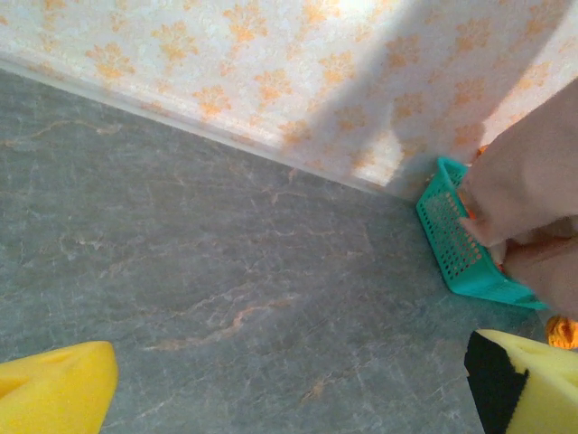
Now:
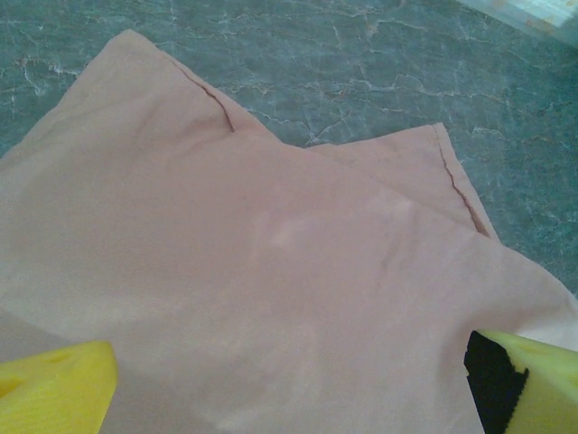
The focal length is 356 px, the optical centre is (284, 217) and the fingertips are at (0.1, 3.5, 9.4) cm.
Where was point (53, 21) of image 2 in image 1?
[77, 212]
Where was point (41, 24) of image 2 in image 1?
[70, 215]
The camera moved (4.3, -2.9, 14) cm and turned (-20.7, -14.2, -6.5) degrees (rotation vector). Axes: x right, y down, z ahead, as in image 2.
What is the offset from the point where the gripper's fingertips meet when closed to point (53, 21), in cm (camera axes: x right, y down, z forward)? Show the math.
In image 1: (77, 212)
Lens distortion: small
With the camera's turn undone = (77, 212) rotated by (20.7, 14.2, 6.5) degrees = (180, 65)
Parallax in x = 180 − 53 = 127 px
Pixels from centre = 180 − 284 = -104 px
Depth = (focal length × move right − pixels from centre × move ahead) ÷ parallax = (356 × 4.3 − (-104) × 14) ÷ 127 = (1530.8 − (-1456)) ÷ 127 = 2986.8 ÷ 127 = 23.5 cm
Right of the camera ≈ -15.4 cm
Down from the camera ≈ -13.1 cm
From the fingertips = (right, down, depth) − fingertips = (-15.4, -13.1, 23.5) − (0.1, 3.5, 9.4) = (-15.5, -16.6, 14.1) cm
Between the fingers? no
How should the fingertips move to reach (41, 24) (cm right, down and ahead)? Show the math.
In image 1: (70, 215)
Lens distortion: small
With the camera's turn undone = (70, 215) rotated by (20.7, 14.2, 6.5) degrees = (174, 68)
Parallax in x = 174 − 41 = 133 px
Pixels from centre = 174 − 284 = -110 px
Depth = (focal length × move right − pixels from centre × move ahead) ÷ parallax = (356 × 4.3 − (-110) × 14) ÷ 133 = (1530.8 − (-1540)) ÷ 133 = 3070.8 ÷ 133 = 23.1 cm
Right of the camera ≈ -15.9 cm
Down from the camera ≈ -12.7 cm
From the fingertips = (right, down, depth) − fingertips = (-15.9, -12.7, 23.1) − (0.1, 3.5, 9.4) = (-16.0, -16.2, 13.7) cm
Between the fingers? no
